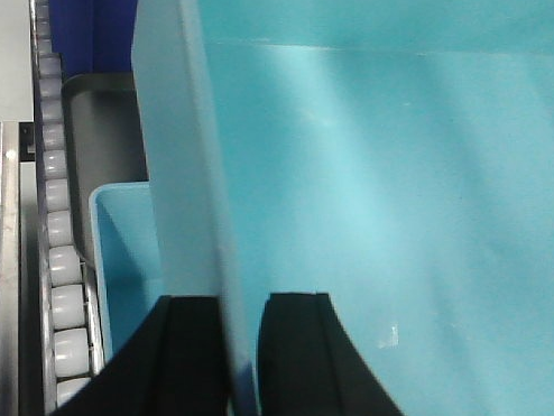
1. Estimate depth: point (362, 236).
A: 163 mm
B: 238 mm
B
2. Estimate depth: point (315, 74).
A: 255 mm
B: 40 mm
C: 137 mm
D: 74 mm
A
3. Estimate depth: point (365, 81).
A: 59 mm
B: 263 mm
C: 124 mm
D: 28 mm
B
